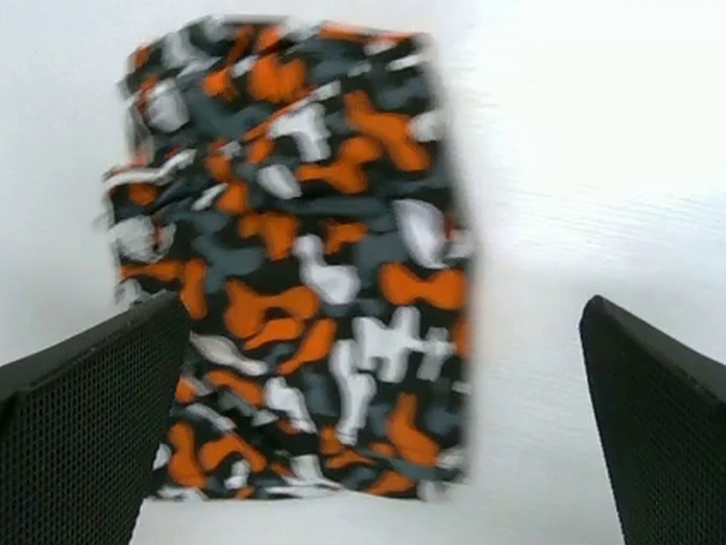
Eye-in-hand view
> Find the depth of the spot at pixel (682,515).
About 9.6 cm from the camera.
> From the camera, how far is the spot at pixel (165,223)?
Close to 46.0 cm.
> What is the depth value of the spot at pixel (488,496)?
I'd say 42.5 cm.
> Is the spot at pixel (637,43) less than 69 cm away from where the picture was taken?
yes
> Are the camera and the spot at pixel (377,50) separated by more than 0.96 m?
no
